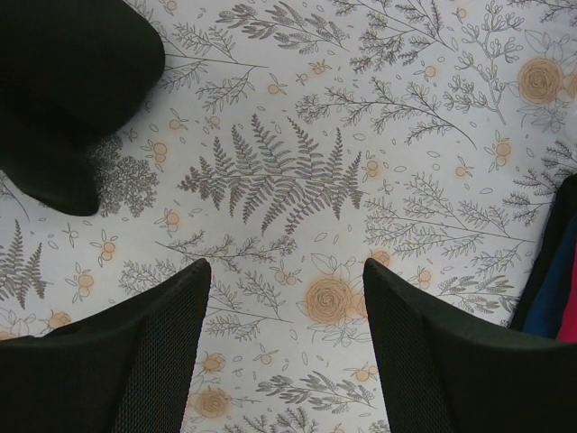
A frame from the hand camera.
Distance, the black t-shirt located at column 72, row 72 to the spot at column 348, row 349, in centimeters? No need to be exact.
31 centimeters
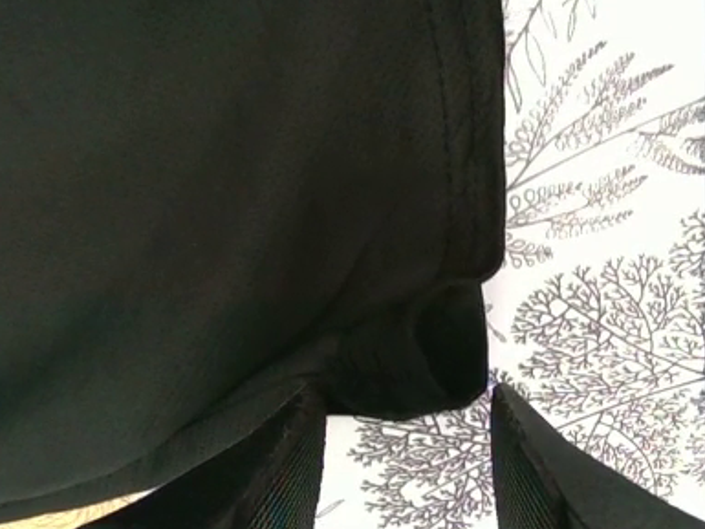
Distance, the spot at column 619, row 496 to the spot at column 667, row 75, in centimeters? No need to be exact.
8 centimeters
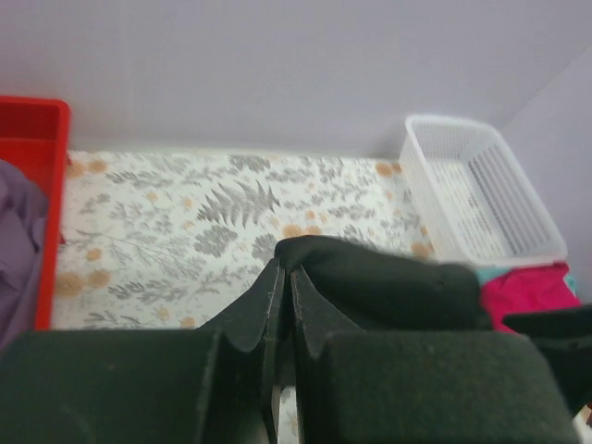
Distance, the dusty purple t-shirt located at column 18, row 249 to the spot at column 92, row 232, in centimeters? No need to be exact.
12 centimeters
